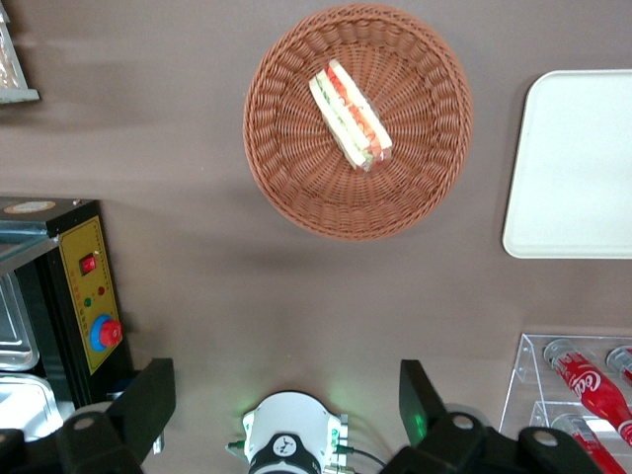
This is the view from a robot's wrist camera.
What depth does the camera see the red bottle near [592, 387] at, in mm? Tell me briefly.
About 556 millimeters from the camera.

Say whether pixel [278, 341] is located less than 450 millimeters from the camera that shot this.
no

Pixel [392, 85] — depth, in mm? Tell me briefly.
Looks like 504 millimeters.

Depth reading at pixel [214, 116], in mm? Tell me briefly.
Its depth is about 546 millimeters.

